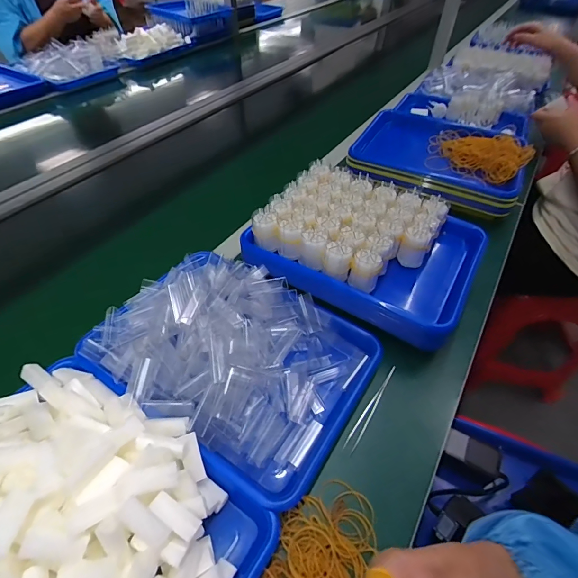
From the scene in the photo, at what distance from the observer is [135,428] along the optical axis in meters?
0.352

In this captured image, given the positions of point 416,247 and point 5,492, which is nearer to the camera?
point 5,492

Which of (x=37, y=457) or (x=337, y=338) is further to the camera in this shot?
(x=337, y=338)

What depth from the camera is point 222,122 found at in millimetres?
1982

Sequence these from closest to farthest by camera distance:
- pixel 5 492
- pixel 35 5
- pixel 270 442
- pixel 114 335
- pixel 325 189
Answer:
pixel 5 492 < pixel 270 442 < pixel 114 335 < pixel 325 189 < pixel 35 5

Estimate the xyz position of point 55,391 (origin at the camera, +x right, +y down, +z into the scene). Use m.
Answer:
(-0.253, 0.111, 0.392)

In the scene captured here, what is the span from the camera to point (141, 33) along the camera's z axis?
1.446 m

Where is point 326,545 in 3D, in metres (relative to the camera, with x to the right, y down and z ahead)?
(0.036, 0.243, 0.343)

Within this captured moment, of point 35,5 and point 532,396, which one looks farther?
point 35,5

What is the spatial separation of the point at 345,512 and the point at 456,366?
0.242 m

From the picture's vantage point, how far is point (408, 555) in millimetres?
231

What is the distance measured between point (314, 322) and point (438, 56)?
1.502 m

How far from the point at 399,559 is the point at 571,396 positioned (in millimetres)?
1251

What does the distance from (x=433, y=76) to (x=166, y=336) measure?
4.431ft

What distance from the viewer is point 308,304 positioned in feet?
1.632

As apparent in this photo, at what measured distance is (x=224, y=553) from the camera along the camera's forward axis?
343mm

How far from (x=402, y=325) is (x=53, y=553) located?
1.378ft

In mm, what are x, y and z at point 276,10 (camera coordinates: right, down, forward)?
(-80, -1780, 2312)

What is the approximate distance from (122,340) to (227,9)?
6.290 feet

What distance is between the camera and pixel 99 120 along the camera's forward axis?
1978mm

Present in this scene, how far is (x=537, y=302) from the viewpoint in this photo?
41.46 inches

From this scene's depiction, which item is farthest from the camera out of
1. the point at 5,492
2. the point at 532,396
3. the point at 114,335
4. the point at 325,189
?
the point at 532,396

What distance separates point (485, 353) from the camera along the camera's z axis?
1.223 metres
